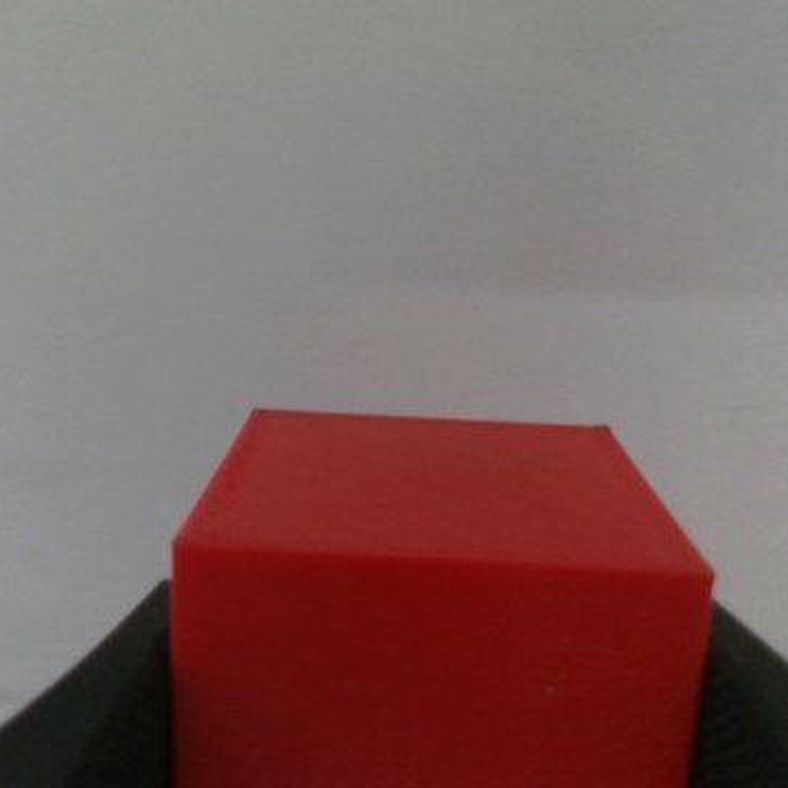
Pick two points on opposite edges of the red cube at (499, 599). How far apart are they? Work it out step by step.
True span ≈ 5.3 cm
Endpoints: (174, 599), (710, 599)
Span in pixels = 710 − 174 = 536 px
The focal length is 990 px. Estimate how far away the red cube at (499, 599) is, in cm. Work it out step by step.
Depth = focal length × true span / span in pixels = 990 × 5.3 / 536 = 9.8 cm
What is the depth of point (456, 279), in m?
0.207
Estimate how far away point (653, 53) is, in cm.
19.8
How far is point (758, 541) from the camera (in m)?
0.212
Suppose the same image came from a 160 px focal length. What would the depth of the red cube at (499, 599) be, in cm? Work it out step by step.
Depth = focal length × true span / span in pixels = 160 × 5.3 / 536 = 1.6 cm
